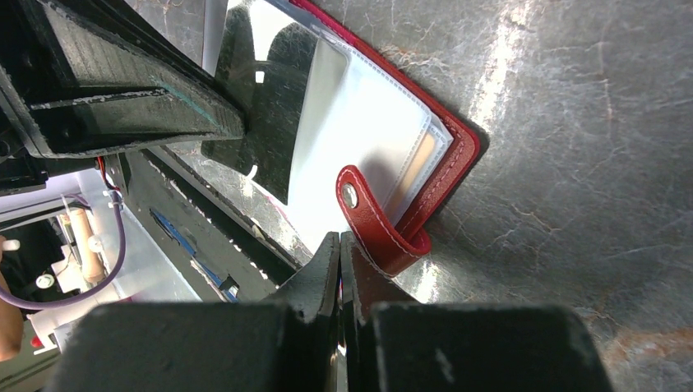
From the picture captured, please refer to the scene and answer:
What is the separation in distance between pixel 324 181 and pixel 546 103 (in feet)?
0.287

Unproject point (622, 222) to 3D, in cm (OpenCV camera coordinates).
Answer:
(6.8, 0.6, 8.7)

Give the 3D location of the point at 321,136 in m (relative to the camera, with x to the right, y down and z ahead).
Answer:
(-0.010, -0.024, 0.144)

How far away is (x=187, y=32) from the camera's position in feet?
0.697

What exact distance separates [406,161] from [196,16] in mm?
159

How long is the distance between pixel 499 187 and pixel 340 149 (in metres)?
0.060

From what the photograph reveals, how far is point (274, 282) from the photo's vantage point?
23.6 cm

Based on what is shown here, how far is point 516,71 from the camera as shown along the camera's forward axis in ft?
0.307

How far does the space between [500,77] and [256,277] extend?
209mm

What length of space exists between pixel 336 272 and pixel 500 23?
0.080 metres

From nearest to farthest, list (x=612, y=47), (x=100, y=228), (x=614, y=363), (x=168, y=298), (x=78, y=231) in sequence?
(x=612, y=47) < (x=614, y=363) < (x=168, y=298) < (x=100, y=228) < (x=78, y=231)

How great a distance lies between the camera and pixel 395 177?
0.414 feet

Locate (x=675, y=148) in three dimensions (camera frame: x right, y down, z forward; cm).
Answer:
(7.1, -1.0, 7.6)

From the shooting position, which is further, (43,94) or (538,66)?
(43,94)

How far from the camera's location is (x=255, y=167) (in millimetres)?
178

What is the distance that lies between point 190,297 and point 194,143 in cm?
20.6

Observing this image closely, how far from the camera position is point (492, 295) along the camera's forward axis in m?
0.120

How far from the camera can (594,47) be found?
8.1 centimetres

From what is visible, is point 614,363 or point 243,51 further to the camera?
point 243,51

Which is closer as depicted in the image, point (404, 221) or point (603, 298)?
point (603, 298)

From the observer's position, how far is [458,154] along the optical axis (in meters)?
0.109

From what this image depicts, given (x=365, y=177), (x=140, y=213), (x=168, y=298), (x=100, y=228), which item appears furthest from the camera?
(x=100, y=228)

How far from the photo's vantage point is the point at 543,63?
0.089 m
